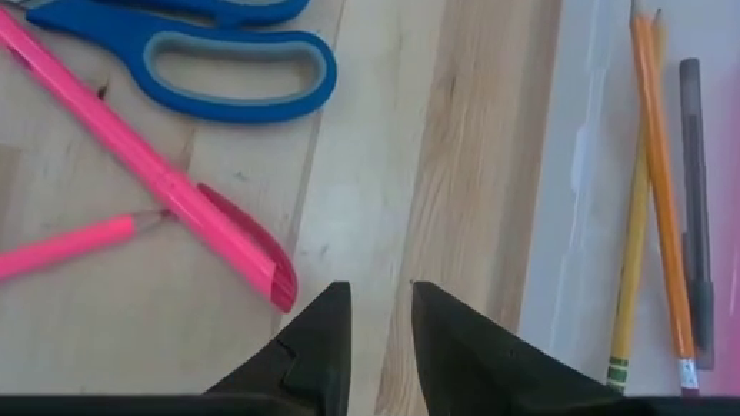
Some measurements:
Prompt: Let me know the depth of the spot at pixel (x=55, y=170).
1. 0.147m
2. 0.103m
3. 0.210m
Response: 1

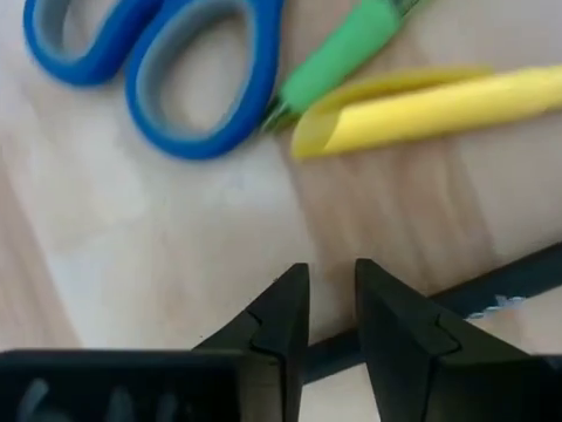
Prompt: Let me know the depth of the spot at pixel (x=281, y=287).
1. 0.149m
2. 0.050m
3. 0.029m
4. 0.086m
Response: 4

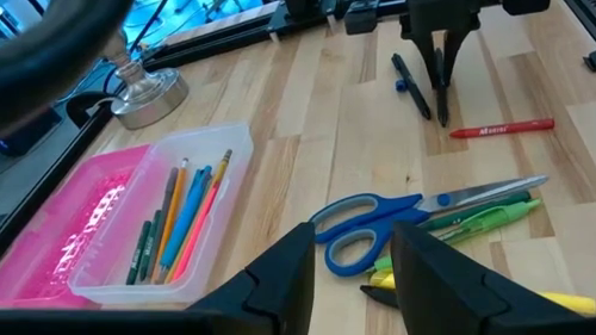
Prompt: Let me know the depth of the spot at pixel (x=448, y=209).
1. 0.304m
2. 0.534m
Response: 1

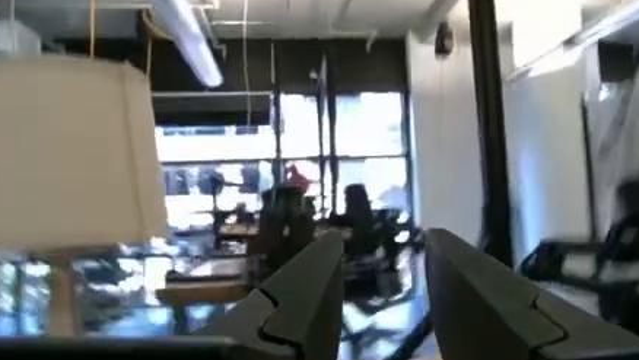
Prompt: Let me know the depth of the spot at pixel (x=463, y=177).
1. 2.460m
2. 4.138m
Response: 2

